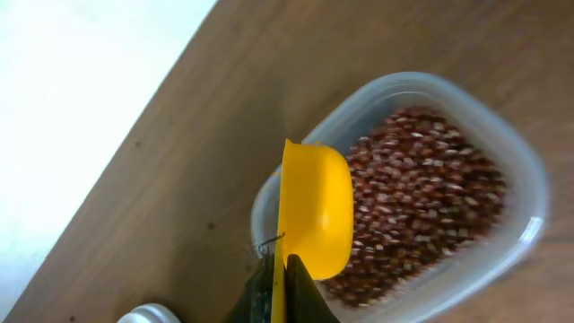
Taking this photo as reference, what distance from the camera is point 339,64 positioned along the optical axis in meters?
0.273

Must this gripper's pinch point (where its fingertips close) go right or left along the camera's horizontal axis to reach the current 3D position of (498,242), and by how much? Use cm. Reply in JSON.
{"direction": "right", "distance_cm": 10.1}

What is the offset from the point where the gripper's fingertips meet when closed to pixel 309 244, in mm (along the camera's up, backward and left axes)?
(4, -13, -10)

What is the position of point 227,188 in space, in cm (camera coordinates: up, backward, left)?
(-3.2, -33.7, 6.6)

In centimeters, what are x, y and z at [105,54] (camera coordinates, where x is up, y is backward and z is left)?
(13.6, -36.8, 22.8)

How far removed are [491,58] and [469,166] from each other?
0.093 meters

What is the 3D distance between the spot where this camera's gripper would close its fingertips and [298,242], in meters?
0.014

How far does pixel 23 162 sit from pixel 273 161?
0.394 m

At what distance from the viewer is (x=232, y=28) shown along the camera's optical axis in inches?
14.43

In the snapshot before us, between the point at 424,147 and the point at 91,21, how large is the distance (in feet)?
1.240

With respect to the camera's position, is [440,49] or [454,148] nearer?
[454,148]

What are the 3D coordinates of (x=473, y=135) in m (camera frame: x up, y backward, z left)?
(0.014, -0.156, -0.102)

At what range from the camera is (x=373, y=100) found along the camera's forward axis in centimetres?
17.8

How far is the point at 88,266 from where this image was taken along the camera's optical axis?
1.684 feet

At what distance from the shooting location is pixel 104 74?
0.387 m

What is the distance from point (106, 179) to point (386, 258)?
0.499 meters

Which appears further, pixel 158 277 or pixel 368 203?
pixel 158 277

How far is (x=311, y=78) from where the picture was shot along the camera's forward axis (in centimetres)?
28.9

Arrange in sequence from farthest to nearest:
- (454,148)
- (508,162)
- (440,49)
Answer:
(440,49) → (454,148) → (508,162)

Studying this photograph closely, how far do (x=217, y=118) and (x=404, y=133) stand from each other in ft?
0.787

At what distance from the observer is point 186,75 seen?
0.411 meters

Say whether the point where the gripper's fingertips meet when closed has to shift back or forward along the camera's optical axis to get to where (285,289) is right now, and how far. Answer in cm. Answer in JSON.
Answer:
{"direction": "back", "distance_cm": 2.3}

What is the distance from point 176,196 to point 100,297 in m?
0.252

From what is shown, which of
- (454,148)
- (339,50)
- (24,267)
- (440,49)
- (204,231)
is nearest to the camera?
(454,148)

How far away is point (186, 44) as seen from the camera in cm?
41.5

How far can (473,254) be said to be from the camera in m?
0.153

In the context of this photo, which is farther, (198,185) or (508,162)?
(198,185)
